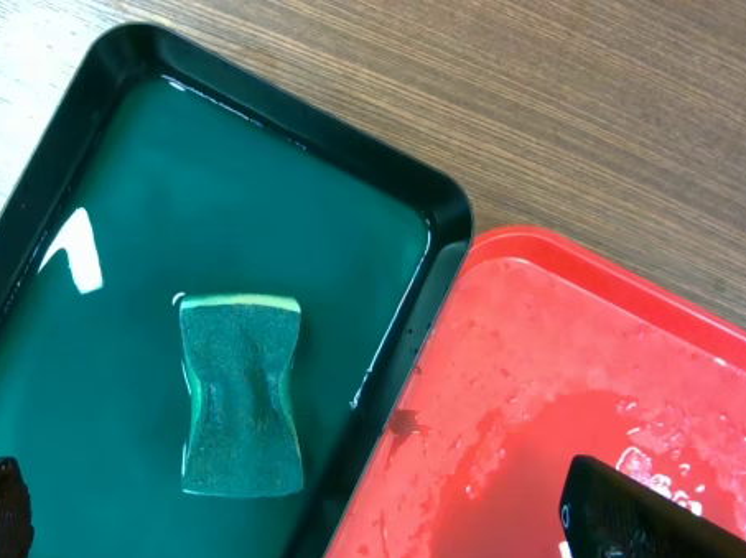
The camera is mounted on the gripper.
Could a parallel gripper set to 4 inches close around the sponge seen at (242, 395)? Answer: Yep.
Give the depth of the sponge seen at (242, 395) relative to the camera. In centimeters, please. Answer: That's 24.0 centimeters.
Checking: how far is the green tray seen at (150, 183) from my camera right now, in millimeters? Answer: Looks like 263 millimeters.
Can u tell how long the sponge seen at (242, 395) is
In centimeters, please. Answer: 9.0 centimeters, roughly.
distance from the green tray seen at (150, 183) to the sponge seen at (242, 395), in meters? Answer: Straight line: 0.113 meters.
